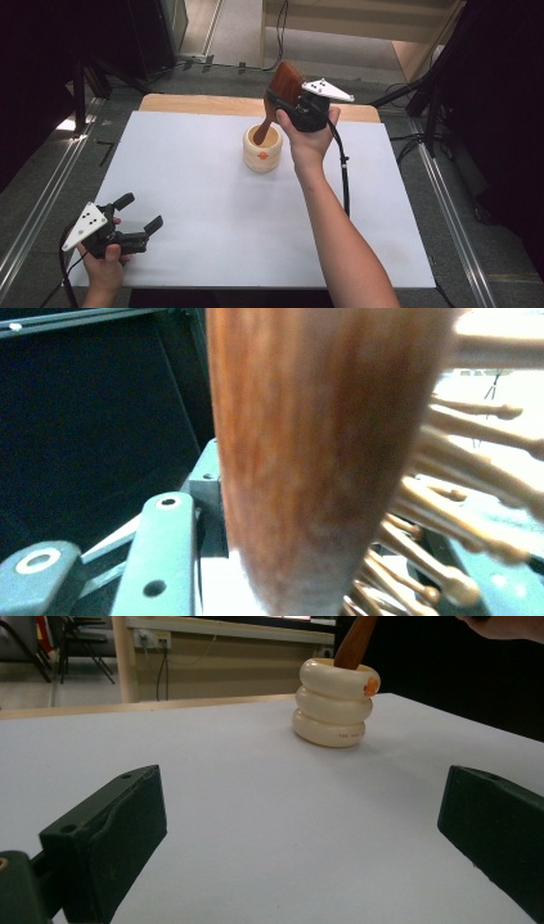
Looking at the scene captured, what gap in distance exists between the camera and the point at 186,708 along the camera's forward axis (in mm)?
434

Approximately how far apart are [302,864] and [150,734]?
9.80 inches

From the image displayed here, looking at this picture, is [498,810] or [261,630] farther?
[261,630]

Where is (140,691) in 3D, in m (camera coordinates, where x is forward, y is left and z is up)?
(1.465, 0.696, 0.419)

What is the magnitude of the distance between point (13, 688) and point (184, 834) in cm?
319.0

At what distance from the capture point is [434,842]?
0.762 ft

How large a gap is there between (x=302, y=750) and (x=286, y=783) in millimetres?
86

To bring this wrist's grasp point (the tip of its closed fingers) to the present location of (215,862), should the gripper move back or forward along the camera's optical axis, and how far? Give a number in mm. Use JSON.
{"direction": "forward", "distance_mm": 74}

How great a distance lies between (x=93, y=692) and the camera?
252.8 centimetres

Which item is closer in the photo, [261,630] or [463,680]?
[463,680]

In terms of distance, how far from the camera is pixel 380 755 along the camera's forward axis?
375 millimetres

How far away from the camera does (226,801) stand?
0.807 ft

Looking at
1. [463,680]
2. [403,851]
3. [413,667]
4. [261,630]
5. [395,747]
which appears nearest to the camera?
[403,851]

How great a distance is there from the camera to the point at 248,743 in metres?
0.35

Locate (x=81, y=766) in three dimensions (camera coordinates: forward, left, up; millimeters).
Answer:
(262, 181, 3)

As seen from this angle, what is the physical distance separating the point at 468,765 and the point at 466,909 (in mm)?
274

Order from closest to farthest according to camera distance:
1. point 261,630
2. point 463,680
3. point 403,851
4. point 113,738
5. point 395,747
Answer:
point 403,851 → point 113,738 → point 395,747 → point 463,680 → point 261,630

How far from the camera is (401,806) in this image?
273mm

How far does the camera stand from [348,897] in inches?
6.92

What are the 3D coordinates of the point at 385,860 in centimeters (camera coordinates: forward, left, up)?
(20.8, -8.5, -6.7)

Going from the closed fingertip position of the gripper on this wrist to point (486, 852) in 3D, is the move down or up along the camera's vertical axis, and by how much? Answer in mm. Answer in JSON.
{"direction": "down", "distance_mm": 22}

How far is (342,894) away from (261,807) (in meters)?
0.10

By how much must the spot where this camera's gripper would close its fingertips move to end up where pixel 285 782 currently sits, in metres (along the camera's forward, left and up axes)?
(0.174, -0.004, -0.010)

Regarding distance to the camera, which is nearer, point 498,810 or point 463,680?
point 498,810

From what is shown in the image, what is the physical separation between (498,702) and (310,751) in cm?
74.0

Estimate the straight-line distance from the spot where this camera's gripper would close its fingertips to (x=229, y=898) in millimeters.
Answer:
98

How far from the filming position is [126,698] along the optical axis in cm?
175.1
